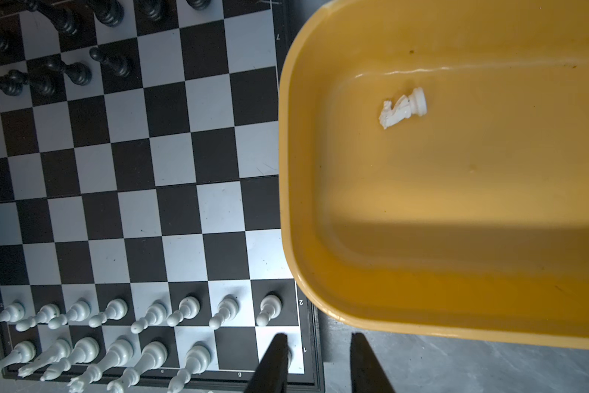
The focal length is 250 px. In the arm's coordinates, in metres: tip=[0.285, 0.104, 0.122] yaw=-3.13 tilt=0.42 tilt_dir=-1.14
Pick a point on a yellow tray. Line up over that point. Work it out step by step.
Yellow tray: pixel (472, 315)
Where the gripper would land: (332, 285)
Error right in the image ~ 0.077 m
Error up in the image ~ -0.011 m
Image right, in the arm's axes = (cos(yaw), sin(yaw)) = (cos(-3.13), sin(-3.13)) = (-1.000, -0.012)
Image up, in the arm's axes = (-sin(yaw), cos(yaw)) = (0.012, -1.000)
Move = error right * image right + error up * image up = 0.077 * (-1.000, -0.012) + (-0.011) * (0.012, -1.000) = (-0.077, 0.010) m
Goal = tip + move = (0.285, 0.104) + (-0.077, 0.010) = (0.208, 0.114) m
Distance to move = sqrt((-0.077)**2 + 0.010**2) = 0.078 m
Lined up before the move (within 0.02 m)? 0.078 >= 0.02, so no
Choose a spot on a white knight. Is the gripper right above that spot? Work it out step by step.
White knight: pixel (400, 110)
Where the gripper would land: (332, 285)
Error right in the image ~ 0.042 m
Error up in the image ~ 0.103 m
Image right, in the arm's axes = (cos(yaw), sin(yaw)) = (cos(-3.13), sin(-3.13)) = (-1.000, -0.012)
Image up, in the arm's axes = (-sin(yaw), cos(yaw)) = (0.012, -1.000)
Move = error right * image right + error up * image up = 0.042 * (-1.000, -0.012) + 0.103 * (0.012, -1.000) = (-0.041, -0.104) m
Goal = tip + move = (0.285, 0.104) + (-0.041, -0.104) = (0.244, 0.000) m
Distance to move = sqrt((-0.041)**2 + (-0.104)**2) = 0.112 m
Lined up (within 0.02 m)? 0.112 >= 0.02, so no
